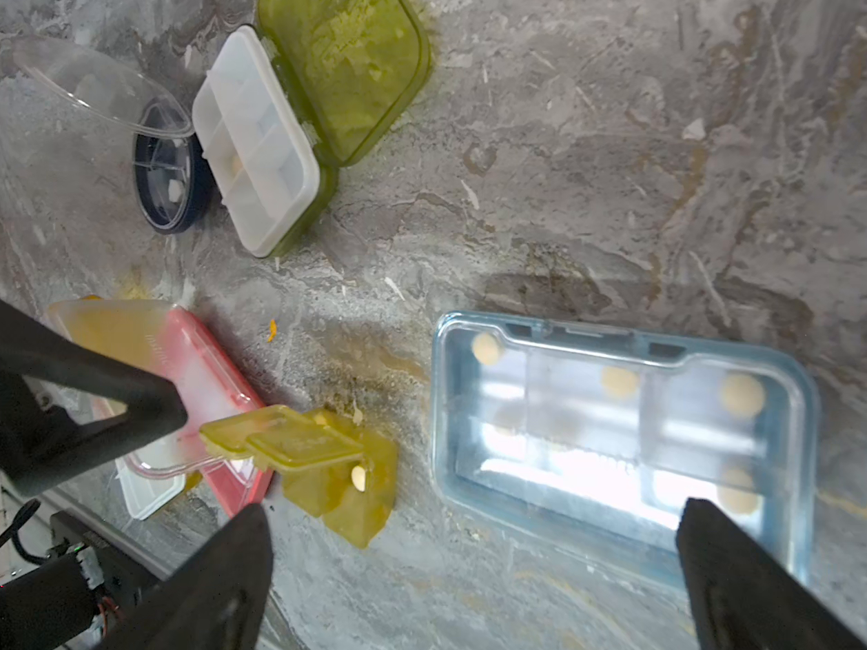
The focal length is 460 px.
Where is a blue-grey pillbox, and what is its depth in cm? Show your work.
Position in the image: (624, 431)
Edge pixels: (430, 431), (814, 476)
Span in pixels = √((814 - 430)² + (476 - 431)²) = 387 px
True span ≈ 11.7 cm
Depth = focal length · true span / span in pixels = 460 · 11.7 / 387 = 13.9 cm
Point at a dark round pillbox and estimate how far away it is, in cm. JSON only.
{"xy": [167, 181], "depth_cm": 26.8}
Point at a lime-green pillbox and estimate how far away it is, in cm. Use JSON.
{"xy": [346, 22], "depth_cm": 20.8}
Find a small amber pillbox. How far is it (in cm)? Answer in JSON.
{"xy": [346, 488], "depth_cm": 20.5}
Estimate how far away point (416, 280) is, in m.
0.201
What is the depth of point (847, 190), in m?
0.121
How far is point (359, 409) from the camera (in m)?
0.226
